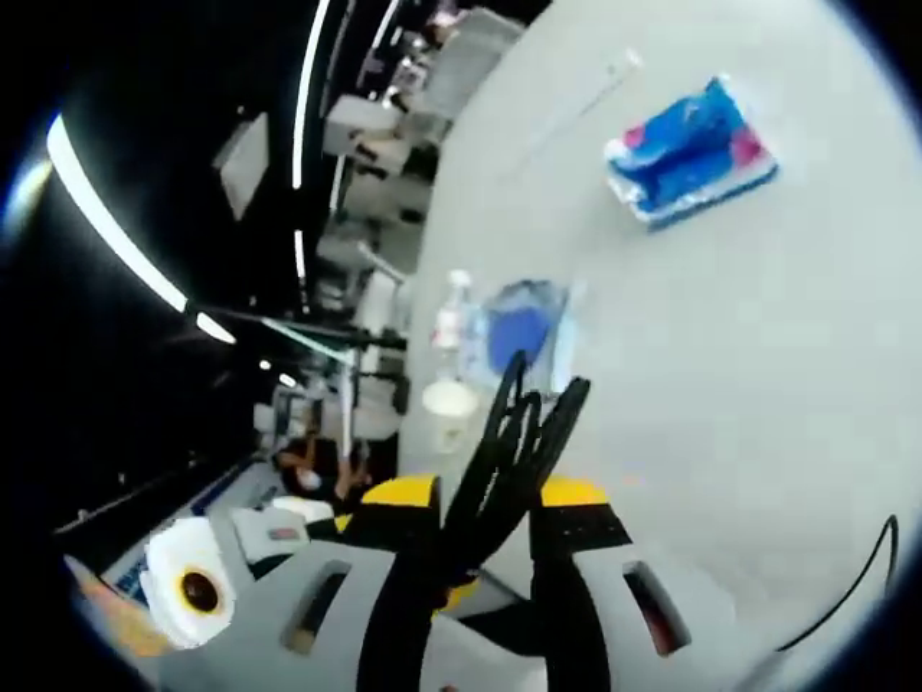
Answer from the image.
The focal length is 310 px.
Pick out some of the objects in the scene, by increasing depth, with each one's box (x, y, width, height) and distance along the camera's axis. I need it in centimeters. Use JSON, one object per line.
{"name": "blue tissue pack", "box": [461, 280, 121, 114], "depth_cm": 31.0}
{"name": "white paper cup", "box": [422, 379, 56, 75], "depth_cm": 37.5}
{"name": "clear plastic bottle", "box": [432, 270, 39, 109], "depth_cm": 43.1}

